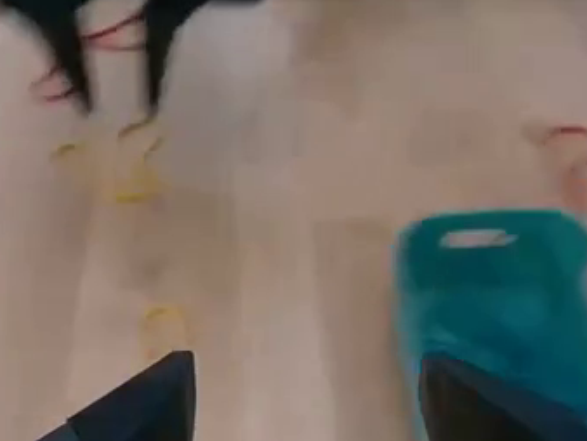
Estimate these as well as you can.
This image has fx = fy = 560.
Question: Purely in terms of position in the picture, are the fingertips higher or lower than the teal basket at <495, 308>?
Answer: Lower

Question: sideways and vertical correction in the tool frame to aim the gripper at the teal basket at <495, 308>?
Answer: Right: 12.1 centimetres, down: 6.2 centimetres

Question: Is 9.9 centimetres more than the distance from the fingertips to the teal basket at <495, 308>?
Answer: No

